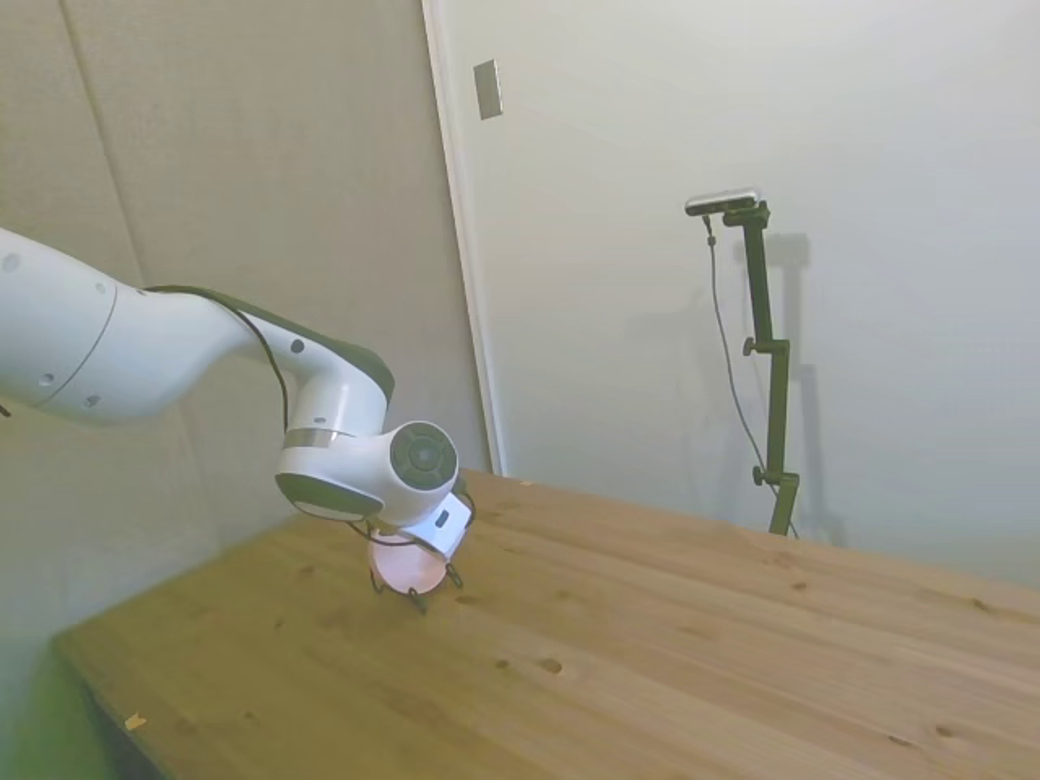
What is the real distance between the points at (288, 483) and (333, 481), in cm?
4.5
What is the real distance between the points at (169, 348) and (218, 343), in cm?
5.1
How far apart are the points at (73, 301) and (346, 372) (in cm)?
26.2
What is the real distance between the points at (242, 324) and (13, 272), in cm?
17.7
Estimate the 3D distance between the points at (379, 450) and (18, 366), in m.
0.284
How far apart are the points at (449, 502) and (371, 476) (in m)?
0.165
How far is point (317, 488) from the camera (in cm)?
61.3
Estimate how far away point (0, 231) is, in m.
0.417
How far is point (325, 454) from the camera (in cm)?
61.8
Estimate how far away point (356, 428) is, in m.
0.644
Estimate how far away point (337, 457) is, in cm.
61.6
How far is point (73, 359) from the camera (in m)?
0.432
